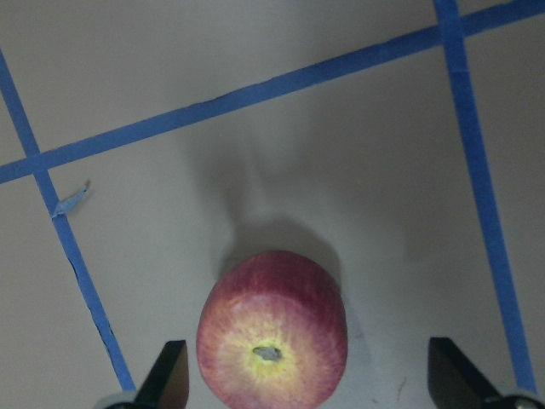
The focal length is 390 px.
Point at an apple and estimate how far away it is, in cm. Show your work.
Position in the image: (273, 341)
Endpoints: (197, 329), (346, 329)
Apparent size = 346 - 197 = 149 px
Physical size: about 7.0 cm
Distance = focal length * physical size / apparent size = 390 * 7.0 / 149 = 18.3 cm
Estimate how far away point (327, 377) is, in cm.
17.7
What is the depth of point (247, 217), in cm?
22.3
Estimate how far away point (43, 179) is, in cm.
23.1
